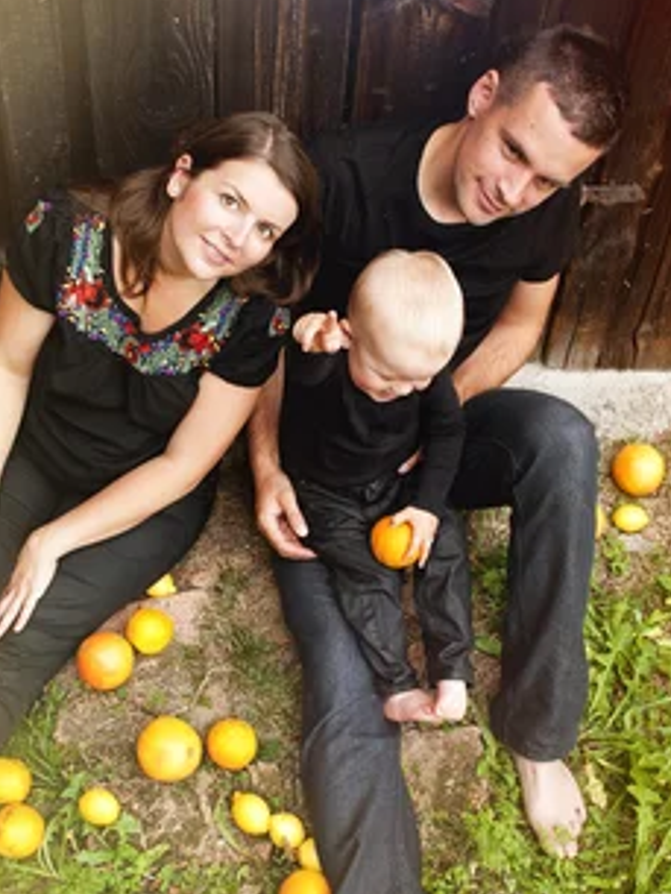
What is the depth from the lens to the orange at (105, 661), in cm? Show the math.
Edge pixels: (105, 630), (105, 692)
Actual span parallel to the image plane ≈ 17.1 cm
Span in pixels = 692 - 630 = 62 px
Focal length ≈ 1240 px
Distance from the camera = focal length · actual span / span in pixels = 1240 · 17.1 / 62 = 342.0 cm
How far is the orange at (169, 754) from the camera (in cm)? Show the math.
Edge pixels: (168, 715), (168, 784)
Actual span parallel to the image plane ≈ 18.4 cm
Span in pixels = 784 - 715 = 69 px
Distance from the camera = focal length · actual span / span in pixels = 1240 · 18.4 / 69 = 330.7 cm
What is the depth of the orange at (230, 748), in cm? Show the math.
Edge pixels: (230, 717), (230, 773)
Actual span parallel to the image plane ≈ 15.2 cm
Span in pixels = 773 - 717 = 56 px
Distance from the camera = focal length · actual span / span in pixels = 1240 · 15.2 / 56 = 336.6 cm
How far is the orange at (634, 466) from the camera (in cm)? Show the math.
Edge pixels: (638, 441), (638, 500)
Actual span parallel to the image plane ≈ 19.1 cm
Span in pixels = 500 - 441 = 59 px
Distance from the camera = focal length · actual span / span in pixels = 1240 · 19.1 / 59 = 401.4 cm
